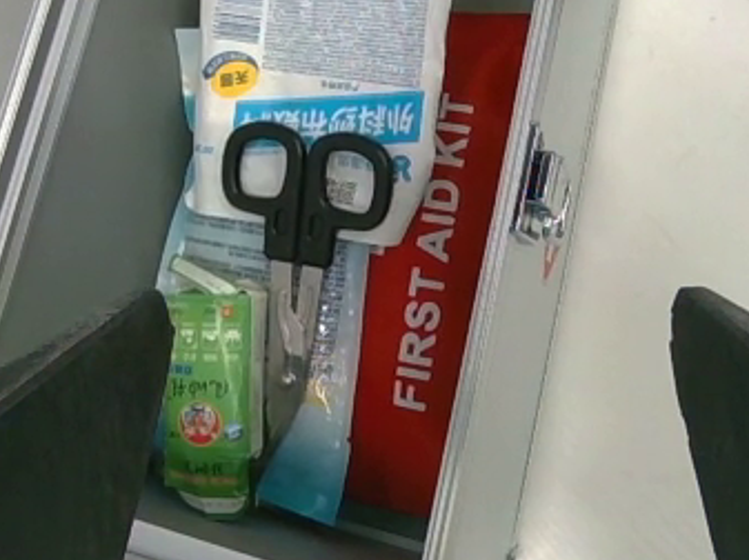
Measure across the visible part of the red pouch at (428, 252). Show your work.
True span ≈ 18.4 cm
Edges: (376, 508), (477, 14)
Span in the image = √((477 − 376)² + (508 − 14)²) = 504 px
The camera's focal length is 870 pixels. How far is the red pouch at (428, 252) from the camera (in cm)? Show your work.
Distance from the camera = focal length × true span / span in the image = 870 × 18.4 / 504 = 31.8 cm
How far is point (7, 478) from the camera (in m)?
0.09
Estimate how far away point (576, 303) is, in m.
0.33
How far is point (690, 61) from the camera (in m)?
0.34
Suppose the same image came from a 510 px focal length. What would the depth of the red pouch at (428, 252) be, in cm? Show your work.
Distance from the camera = focal length × true span / span in the image = 510 × 18.4 / 504 = 18.6 cm
